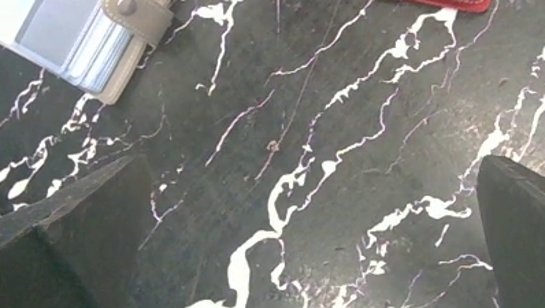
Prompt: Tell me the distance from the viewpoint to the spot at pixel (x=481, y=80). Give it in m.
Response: Roughly 0.277 m.

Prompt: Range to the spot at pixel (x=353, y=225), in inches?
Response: Roughly 11.4 in.

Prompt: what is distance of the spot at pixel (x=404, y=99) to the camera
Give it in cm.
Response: Roughly 28.9 cm.

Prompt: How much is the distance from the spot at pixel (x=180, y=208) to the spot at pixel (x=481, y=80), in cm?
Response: Roughly 16.9 cm.

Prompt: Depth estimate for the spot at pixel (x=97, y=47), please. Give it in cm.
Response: Roughly 33.5 cm.

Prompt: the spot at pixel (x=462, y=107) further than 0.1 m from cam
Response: Yes.

